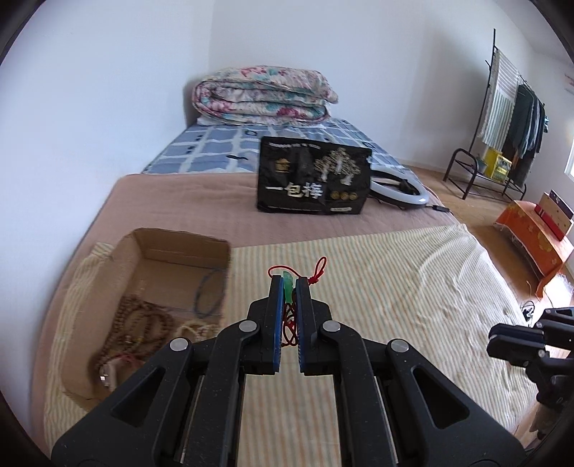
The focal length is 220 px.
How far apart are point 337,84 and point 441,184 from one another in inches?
49.74

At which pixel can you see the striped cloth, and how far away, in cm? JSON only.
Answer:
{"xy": [377, 287], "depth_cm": 32.5}

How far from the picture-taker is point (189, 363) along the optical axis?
0.197 ft

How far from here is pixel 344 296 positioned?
1.016 feet

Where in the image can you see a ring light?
(398, 190)

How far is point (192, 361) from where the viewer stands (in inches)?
2.49

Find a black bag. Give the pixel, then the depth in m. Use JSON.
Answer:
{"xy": [314, 178], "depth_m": 0.432}

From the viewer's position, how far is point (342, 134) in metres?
1.125

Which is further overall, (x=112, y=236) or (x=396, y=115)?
(x=396, y=115)

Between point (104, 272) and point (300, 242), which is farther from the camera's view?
point (300, 242)

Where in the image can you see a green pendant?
[287, 289]

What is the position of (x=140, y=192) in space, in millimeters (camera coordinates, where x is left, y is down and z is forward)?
(359, -82, 448)

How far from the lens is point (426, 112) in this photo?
58.98 inches

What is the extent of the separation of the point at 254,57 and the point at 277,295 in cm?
161.7

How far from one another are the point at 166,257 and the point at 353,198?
37.1 cm

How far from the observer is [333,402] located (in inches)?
7.39

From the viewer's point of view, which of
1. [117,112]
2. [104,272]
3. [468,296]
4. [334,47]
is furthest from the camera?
[334,47]

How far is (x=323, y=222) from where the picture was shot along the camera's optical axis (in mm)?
447

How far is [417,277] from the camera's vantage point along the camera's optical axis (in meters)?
0.342

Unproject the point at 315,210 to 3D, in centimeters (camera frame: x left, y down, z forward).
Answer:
(-5.9, -3.3, 45.9)

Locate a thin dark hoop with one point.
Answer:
[210, 293]

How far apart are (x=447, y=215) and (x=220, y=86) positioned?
1.095 meters
